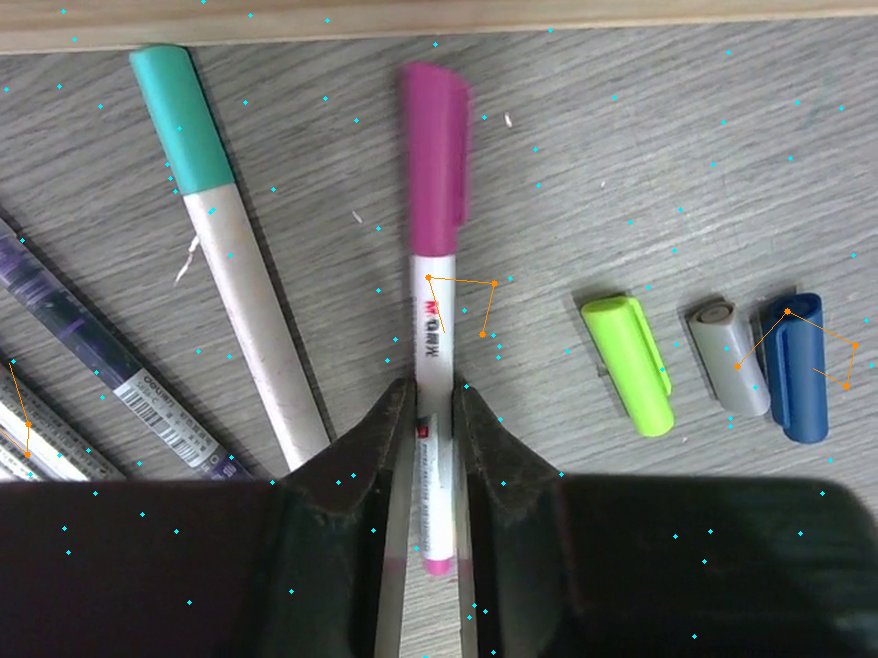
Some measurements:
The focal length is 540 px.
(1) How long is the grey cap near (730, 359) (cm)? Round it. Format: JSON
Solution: {"estimate_cm": 3}
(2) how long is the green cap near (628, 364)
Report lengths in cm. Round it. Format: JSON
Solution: {"estimate_cm": 4}
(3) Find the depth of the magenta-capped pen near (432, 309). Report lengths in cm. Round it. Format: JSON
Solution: {"estimate_cm": 13}
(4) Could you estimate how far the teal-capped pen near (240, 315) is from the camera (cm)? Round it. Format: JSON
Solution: {"estimate_cm": 13}
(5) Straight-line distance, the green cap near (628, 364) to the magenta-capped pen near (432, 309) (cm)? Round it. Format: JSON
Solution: {"estimate_cm": 5}
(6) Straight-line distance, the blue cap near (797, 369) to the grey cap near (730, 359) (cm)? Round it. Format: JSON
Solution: {"estimate_cm": 2}
